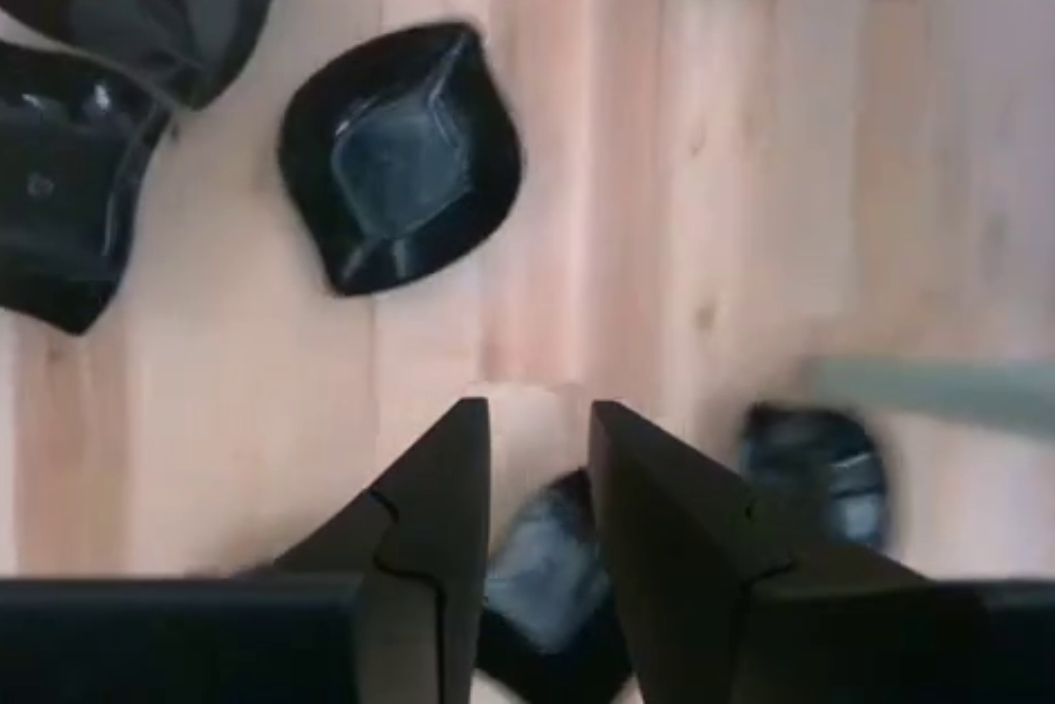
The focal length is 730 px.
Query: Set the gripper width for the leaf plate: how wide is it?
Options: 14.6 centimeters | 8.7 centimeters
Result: 8.7 centimeters
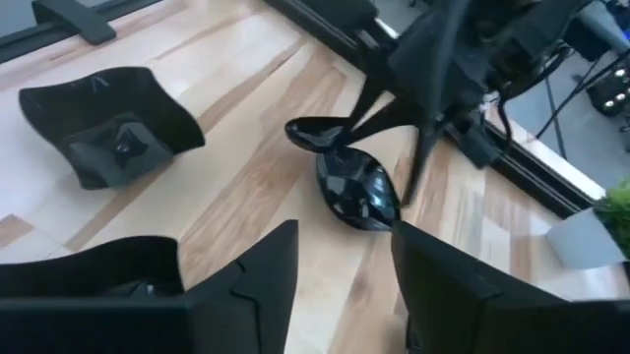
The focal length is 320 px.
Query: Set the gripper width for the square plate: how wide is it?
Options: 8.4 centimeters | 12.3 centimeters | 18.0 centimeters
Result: 8.4 centimeters
